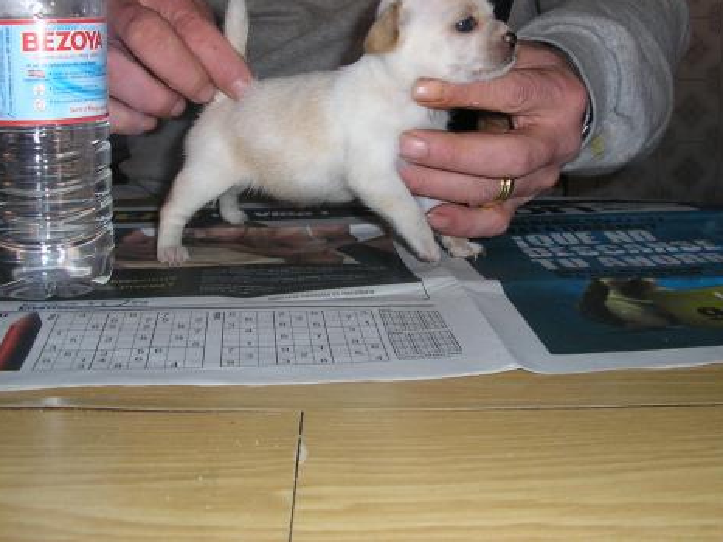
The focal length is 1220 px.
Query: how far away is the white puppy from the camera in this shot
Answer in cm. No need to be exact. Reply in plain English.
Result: Close to 64 centimetres.
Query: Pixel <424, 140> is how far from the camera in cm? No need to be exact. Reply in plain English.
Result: Pixel <424, 140> sits about 61 centimetres away.
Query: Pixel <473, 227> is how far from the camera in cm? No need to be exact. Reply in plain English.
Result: Close to 63 centimetres.
